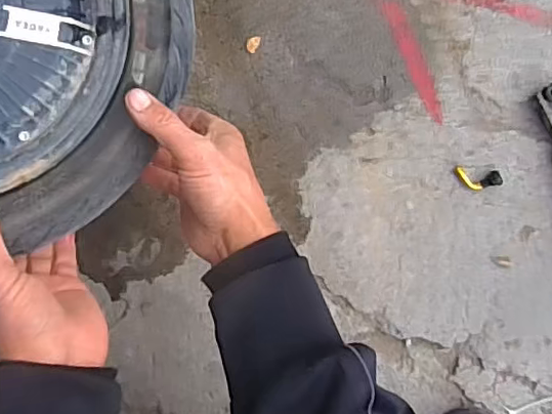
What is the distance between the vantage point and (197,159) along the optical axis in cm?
39.2

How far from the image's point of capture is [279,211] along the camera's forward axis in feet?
1.962

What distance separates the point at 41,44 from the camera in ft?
1.294

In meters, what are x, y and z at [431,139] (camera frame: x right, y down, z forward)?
(0.156, -0.068, 0.570)

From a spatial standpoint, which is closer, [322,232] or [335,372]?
[335,372]

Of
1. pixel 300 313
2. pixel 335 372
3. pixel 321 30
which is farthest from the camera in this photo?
pixel 321 30

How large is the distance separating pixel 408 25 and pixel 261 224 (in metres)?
0.276

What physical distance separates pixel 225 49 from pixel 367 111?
0.503 feet

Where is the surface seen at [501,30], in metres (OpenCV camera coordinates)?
(0.220, -0.173, 0.546)

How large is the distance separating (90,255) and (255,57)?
0.866 feet

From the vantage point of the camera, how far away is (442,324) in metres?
0.612

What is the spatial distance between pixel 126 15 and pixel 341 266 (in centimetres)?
32.9

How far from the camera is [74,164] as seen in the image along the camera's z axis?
1.360 ft

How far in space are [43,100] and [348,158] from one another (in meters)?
0.295

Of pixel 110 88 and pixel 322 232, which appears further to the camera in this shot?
pixel 322 232

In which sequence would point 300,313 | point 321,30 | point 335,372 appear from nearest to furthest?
point 335,372 → point 300,313 → point 321,30

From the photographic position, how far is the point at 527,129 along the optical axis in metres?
0.564

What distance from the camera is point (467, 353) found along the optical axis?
61.9cm

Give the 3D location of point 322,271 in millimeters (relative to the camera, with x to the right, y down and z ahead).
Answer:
(49, 65, 609)

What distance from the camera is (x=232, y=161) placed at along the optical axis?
409mm

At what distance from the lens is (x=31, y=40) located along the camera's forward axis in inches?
15.42

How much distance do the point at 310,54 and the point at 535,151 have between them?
0.244 m
